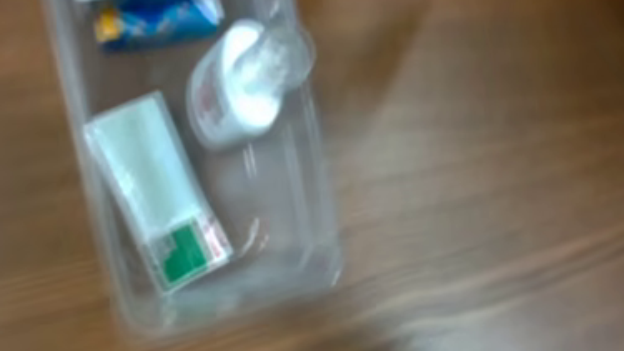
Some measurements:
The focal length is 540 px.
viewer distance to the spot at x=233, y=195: 15.6 inches.
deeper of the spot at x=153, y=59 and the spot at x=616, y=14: The spot at x=616, y=14.
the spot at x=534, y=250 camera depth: 20.4 inches.
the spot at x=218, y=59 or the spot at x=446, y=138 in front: The spot at x=218, y=59.
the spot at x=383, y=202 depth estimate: 17.7 inches.
